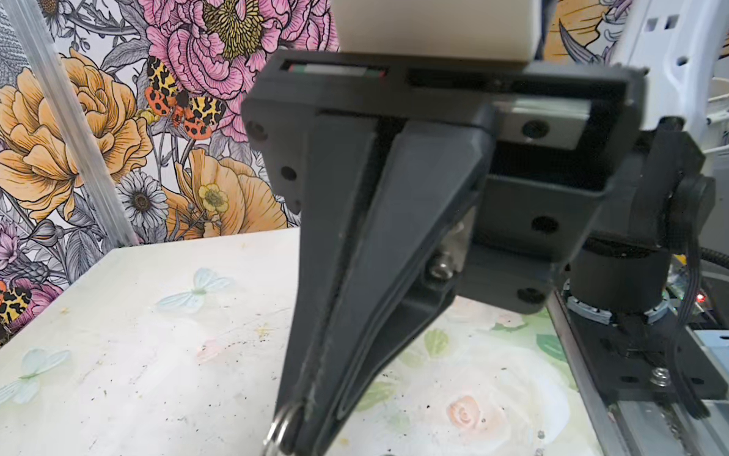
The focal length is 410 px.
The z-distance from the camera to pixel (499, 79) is 12.0 cm.
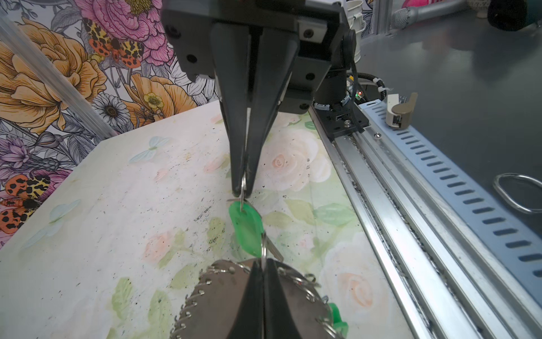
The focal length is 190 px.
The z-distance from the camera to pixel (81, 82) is 64.0 cm.
